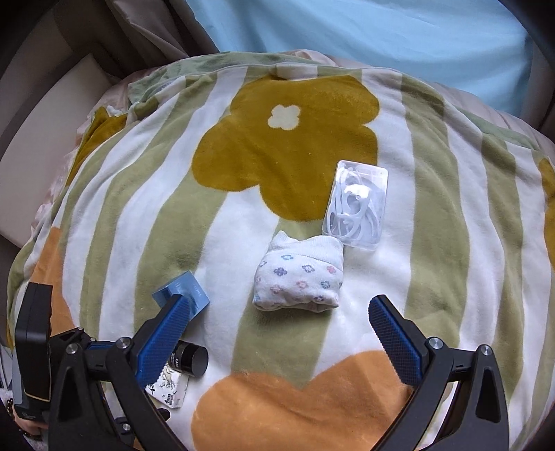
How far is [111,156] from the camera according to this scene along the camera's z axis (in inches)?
10.22

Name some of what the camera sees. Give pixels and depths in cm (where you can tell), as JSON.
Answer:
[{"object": "rolled flowered sock", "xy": [298, 277], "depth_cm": 14.4}, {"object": "pale blue curtain", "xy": [347, 31]}, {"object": "striped flower blanket", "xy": [277, 146], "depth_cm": 23.6}]

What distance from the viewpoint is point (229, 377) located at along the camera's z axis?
0.169 m

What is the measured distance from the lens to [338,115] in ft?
0.740

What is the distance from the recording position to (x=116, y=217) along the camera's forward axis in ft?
0.737

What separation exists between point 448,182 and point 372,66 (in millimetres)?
354

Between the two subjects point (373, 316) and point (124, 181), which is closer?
point (373, 316)

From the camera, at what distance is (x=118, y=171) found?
0.258 metres

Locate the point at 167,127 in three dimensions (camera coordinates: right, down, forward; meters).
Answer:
(-0.197, -0.196, 0.312)

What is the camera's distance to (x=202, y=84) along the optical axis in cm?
32.9

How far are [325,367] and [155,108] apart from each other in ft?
1.634

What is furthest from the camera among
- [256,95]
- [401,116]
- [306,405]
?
[256,95]

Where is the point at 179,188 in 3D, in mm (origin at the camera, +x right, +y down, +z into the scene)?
(-120, -60, 240)

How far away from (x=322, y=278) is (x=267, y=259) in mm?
44

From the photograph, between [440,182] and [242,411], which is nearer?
[242,411]

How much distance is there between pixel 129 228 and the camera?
0.217m

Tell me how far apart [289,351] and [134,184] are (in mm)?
288

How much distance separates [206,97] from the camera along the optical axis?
330 millimetres
